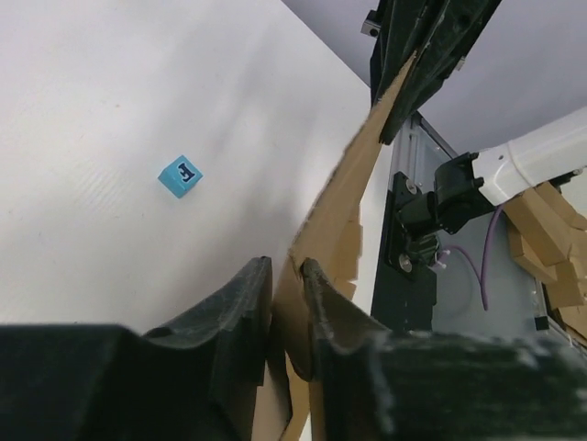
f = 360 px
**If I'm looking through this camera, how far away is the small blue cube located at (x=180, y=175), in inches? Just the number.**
13.7

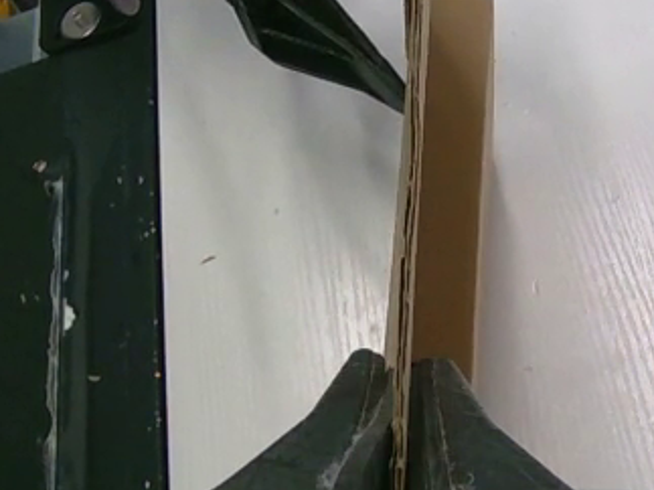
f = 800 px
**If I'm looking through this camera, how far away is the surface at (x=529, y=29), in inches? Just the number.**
17.1

